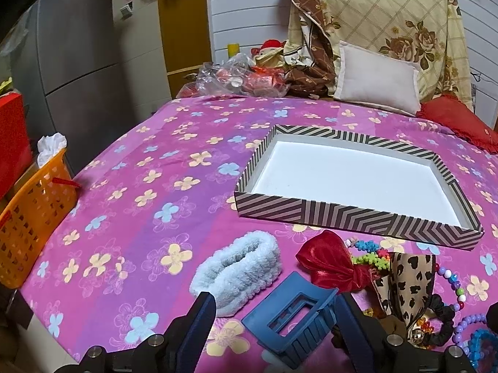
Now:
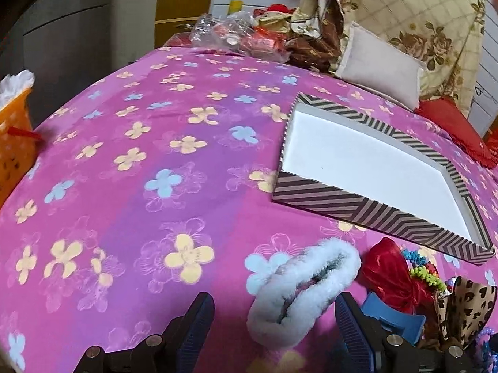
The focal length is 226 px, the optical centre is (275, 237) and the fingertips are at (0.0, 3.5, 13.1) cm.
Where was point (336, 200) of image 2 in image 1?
[282, 206]
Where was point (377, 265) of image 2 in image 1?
[311, 253]
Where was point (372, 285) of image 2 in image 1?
[309, 271]
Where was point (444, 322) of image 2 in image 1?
[386, 301]
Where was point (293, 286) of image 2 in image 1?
[219, 263]
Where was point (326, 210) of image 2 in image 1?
[279, 217]
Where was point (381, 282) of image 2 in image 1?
[319, 268]
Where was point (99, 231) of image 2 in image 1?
[122, 246]
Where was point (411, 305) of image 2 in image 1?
[349, 287]
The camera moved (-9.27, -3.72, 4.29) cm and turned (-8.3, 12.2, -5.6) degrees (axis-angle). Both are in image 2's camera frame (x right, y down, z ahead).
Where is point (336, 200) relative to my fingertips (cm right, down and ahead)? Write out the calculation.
In image 1: (282, 206)
Lens distortion: small
Corrected for the turn = (282, 206) rotated by (8.3, -12.2, 5.6) degrees = (238, 169)
Disparity in x = 238 - 336 = -98 px
Pixels from centre = 238 - 275 = -37 px
Depth = (focal length * move right - pixels from centre * move ahead) / disparity = (226 * (-9.27) - (-37) * 4.29) / (-98) = (-2095.02 - (-158.73)) / (-98) = -1936.29 / (-98) = 19.8 cm
Right of the camera ~ 5.6 cm
Down from the camera ~ -3.4 cm
From the fingertips = (right, down, depth) - fingertips = (5.6, -3.4, 19.8) - (0.0, 3.5, 13.1) = (5.6, -6.9, 6.7) cm
Is that point where the fingertips would close? no
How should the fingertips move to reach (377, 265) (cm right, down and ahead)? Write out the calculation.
In image 1: (311, 253)
Lens distortion: too large to triangulate
Depth ~ 16.6 cm
Right of the camera ~ 8.2 cm
Down from the camera ~ 2.2 cm
From the fingertips = (right, down, depth) - fingertips = (8.2, 2.2, 16.6) - (0.0, 3.5, 13.1) = (8.2, -1.3, 3.5) cm
Is that point where the fingertips would close? no
